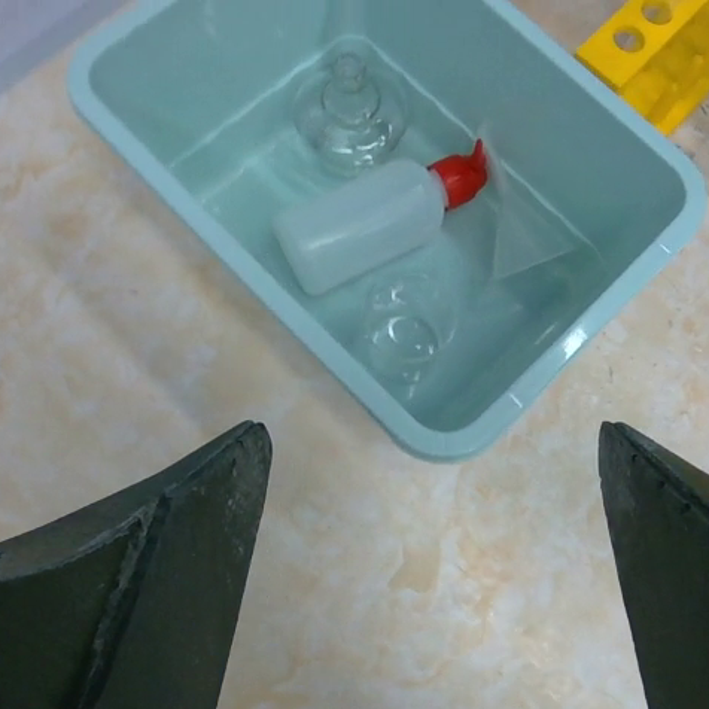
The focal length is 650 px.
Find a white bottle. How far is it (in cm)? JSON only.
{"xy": [353, 230], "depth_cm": 41.0}
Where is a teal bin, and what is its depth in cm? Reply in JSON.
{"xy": [191, 70], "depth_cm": 38.0}
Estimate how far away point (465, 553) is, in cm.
41.9
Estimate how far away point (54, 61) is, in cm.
48.6
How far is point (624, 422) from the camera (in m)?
0.450
